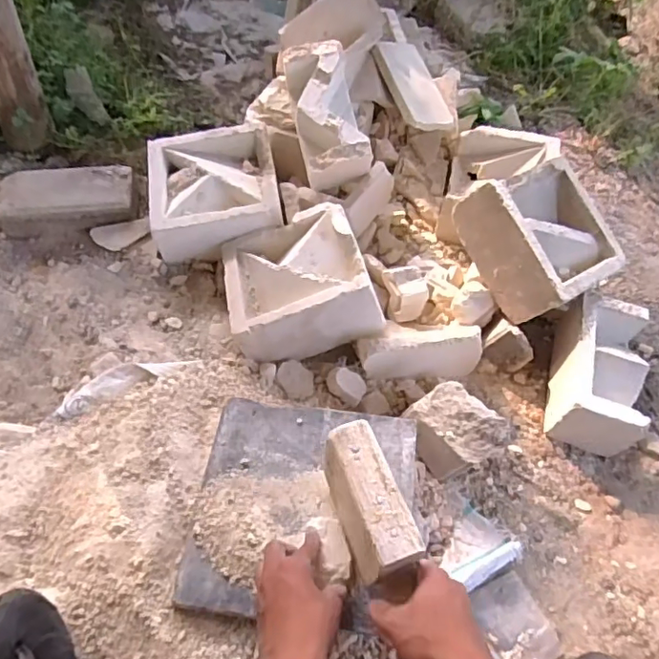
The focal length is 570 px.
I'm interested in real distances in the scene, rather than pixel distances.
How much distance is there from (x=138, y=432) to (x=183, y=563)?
177 millimetres

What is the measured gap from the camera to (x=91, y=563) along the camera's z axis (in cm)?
59.3

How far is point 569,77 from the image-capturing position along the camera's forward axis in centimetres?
124.9

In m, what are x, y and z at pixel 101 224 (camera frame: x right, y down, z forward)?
(-0.379, -0.174, 0.942)

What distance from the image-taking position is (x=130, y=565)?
594 millimetres

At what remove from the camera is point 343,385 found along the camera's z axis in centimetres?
77.3

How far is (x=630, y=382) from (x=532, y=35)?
0.93 meters

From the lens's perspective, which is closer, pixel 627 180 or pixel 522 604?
pixel 522 604

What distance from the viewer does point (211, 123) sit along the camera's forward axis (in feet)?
3.77

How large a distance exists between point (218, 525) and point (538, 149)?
83.0cm

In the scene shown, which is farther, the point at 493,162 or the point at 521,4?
the point at 521,4

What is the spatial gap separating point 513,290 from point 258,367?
383mm

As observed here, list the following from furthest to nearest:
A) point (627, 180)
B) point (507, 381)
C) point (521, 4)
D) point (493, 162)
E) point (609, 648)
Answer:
point (521, 4) → point (627, 180) → point (493, 162) → point (507, 381) → point (609, 648)

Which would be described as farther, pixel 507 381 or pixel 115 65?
pixel 115 65

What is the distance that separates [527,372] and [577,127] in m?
0.63

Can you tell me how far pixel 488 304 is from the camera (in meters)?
0.86

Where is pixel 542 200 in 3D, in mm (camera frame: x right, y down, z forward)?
(335, -203, 890)

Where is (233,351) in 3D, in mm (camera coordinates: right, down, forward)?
(-140, 33, 828)

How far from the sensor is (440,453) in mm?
711

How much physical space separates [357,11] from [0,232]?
73.5 cm

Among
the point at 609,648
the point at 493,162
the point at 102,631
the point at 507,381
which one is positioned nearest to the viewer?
the point at 102,631

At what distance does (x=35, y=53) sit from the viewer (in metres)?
1.05

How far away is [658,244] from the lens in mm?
1020
